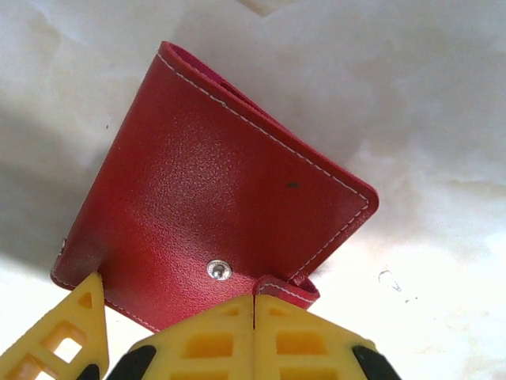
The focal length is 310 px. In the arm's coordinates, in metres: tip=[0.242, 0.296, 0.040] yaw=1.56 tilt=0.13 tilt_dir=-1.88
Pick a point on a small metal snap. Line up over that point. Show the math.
Small metal snap: pixel (218, 269)
Spot straight below the gripper: (258, 287)
Gap right in the picture ≈ -0.014 m
Gap up in the picture ≈ 0.003 m
Picture right, in the arm's axes = (cos(yaw), sin(yaw)) = (cos(1.56), sin(1.56)) = (0.011, 1.000)
Picture up, in the arm's axes = (-sin(yaw), cos(yaw)) = (-1.000, 0.011)
Move = gap right * picture right + gap up * picture up = -0.014 * (0.011, 1.000) + 0.003 * (-1.000, 0.011) = (-0.003, -0.014) m
Goal = tip + move = (0.242, 0.296) + (-0.003, -0.014) = (0.239, 0.282) m
Distance to move = sqrt((-0.003)^2 + (-0.014)^2) = 0.014 m
Lined up before the move (within 0.02 m)? 0.014 < 0.02, so yes
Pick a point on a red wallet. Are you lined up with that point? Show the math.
Red wallet: pixel (202, 182)
Spot straight below the gripper: (258, 287)
Gap right in the picture ≈ -0.017 m
Gap up in the picture ≈ 0.035 m
Picture right, in the arm's axes = (cos(yaw), sin(yaw)) = (cos(1.56), sin(1.56)) = (0.011, 1.000)
Picture up, in the arm's axes = (-sin(yaw), cos(yaw)) = (-1.000, 0.011)
Move = gap right * picture right + gap up * picture up = -0.017 * (0.011, 1.000) + 0.035 * (-1.000, 0.011) = (-0.035, -0.017) m
Goal = tip + move = (0.242, 0.296) + (-0.035, -0.017) = (0.207, 0.279) m
Distance to move = sqrt((-0.035)^2 + (-0.017)^2) = 0.039 m
Lined up (within 0.02 m)? 0.039 >= 0.02, so no
